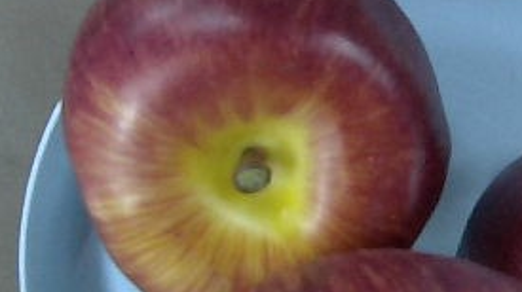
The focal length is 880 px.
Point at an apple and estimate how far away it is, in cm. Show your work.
Location: (255, 120)
Opposite edges: (82, 193), (417, 35)
Span in pixels = sqrt((417 - 82)**2 + (193 - 35)**2) = 370 px
Real span ~ 6.9 cm
Distance from the camera = focal length * real span / span in pixels = 880 * 6.9 / 370 = 16.4 cm
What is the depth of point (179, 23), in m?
0.157
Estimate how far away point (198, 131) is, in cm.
15.5
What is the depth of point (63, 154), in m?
0.212
